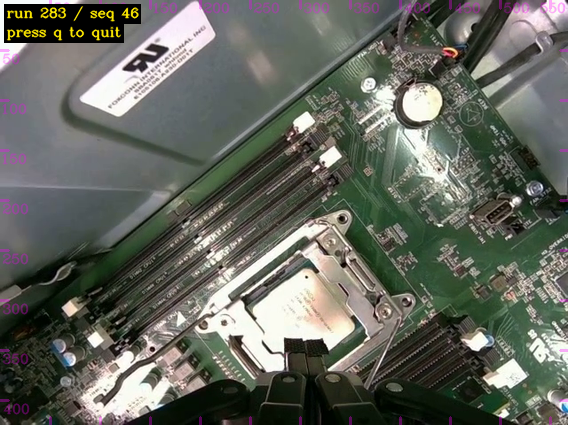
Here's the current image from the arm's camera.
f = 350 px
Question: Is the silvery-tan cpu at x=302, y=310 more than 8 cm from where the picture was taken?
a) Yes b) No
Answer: a

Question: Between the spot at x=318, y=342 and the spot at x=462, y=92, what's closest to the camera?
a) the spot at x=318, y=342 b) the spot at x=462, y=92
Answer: a

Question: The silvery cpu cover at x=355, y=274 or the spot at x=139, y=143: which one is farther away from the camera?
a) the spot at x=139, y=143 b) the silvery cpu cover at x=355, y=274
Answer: b

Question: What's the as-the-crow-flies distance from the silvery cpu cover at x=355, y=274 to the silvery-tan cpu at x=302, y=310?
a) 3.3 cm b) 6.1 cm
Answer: a

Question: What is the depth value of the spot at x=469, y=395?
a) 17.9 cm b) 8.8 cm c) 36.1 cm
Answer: a

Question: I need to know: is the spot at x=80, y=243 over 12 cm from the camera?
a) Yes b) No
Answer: a

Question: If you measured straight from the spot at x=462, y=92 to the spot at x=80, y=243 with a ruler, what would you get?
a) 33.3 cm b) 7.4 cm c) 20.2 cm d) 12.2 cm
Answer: c

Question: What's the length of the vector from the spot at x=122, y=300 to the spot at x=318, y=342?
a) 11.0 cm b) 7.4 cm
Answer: a

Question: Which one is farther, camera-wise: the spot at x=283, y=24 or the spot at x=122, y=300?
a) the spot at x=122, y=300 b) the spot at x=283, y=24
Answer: a

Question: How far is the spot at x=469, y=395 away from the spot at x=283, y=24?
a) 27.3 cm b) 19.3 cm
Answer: b

